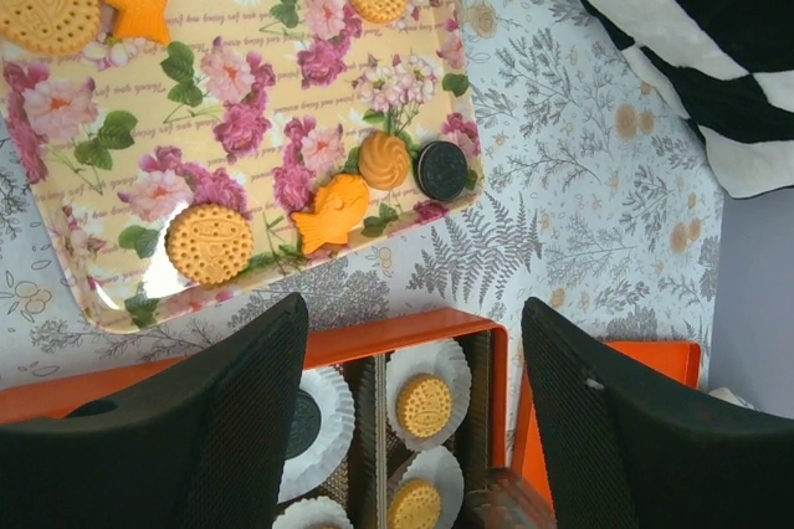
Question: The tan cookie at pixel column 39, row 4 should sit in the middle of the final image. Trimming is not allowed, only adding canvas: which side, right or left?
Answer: left

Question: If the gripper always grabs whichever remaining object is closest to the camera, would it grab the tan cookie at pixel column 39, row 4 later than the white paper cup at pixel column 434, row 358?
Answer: no

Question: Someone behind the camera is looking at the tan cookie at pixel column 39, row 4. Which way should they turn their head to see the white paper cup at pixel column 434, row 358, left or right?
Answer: right

